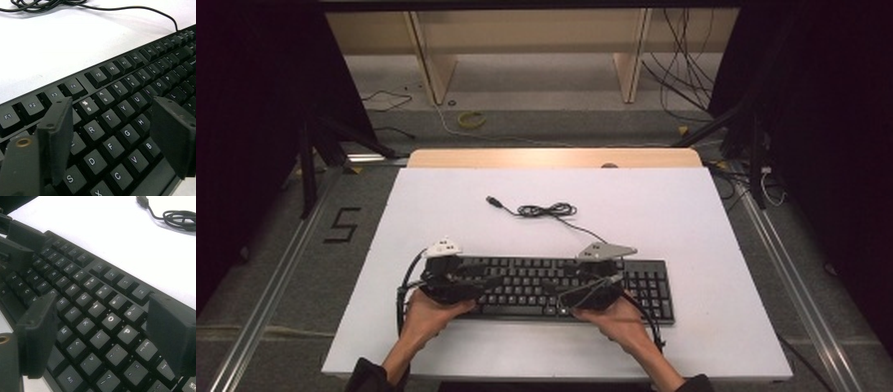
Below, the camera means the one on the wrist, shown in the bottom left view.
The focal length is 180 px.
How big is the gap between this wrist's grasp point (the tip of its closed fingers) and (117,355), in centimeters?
5.1

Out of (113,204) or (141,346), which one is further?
(113,204)

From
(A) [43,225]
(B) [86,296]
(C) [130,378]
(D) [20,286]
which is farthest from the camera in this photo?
(A) [43,225]

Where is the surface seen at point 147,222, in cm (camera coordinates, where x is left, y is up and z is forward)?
(-7.6, 11.0, 27.8)

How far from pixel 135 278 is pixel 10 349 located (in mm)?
148

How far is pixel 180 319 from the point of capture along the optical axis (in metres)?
0.07

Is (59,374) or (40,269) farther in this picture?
(40,269)

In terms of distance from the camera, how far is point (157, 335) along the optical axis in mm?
90

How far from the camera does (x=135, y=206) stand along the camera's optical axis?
1.030ft

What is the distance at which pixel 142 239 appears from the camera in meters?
0.26

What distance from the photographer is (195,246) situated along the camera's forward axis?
0.749 feet

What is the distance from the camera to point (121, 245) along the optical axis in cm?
25.5

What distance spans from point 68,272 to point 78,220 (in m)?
0.16

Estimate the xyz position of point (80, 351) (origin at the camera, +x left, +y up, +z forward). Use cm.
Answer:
(1.5, -4.8, 14.7)

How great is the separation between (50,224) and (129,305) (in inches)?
9.68

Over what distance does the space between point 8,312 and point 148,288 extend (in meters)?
0.15

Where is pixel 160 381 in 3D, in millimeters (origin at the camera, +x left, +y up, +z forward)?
(-43, -61, 127)

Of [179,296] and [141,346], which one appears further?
[179,296]

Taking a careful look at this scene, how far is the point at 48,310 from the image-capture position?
8.2 cm

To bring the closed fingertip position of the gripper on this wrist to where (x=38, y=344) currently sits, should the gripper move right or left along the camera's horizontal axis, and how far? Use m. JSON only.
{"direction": "left", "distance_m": 0.025}

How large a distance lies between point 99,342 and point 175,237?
18.2cm

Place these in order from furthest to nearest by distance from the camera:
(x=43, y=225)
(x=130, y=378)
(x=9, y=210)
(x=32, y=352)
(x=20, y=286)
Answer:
(x=9, y=210), (x=43, y=225), (x=20, y=286), (x=130, y=378), (x=32, y=352)

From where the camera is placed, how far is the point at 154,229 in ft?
0.87

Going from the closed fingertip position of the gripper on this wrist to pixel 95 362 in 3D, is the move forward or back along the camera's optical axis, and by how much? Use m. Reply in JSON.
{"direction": "forward", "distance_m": 0.027}

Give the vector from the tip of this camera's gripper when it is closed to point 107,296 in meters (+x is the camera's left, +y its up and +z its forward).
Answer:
(-0.008, 0.005, 0.063)

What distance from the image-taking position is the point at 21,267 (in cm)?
16.4

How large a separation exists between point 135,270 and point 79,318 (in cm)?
9.6
